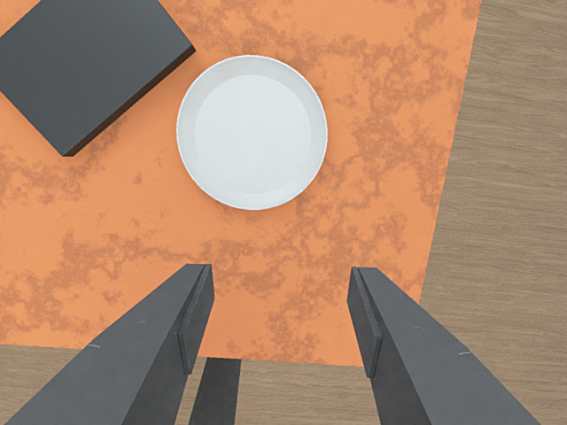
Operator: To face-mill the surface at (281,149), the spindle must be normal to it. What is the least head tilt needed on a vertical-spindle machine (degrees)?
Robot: 0 degrees.
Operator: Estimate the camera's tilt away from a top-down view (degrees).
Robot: 11 degrees.
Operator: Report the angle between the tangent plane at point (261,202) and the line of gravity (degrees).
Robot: 54 degrees.
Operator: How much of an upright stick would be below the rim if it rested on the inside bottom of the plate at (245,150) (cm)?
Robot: 1.2 cm.
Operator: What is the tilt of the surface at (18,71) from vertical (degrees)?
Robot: 90 degrees.
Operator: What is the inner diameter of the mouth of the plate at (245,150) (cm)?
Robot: 17.3 cm.
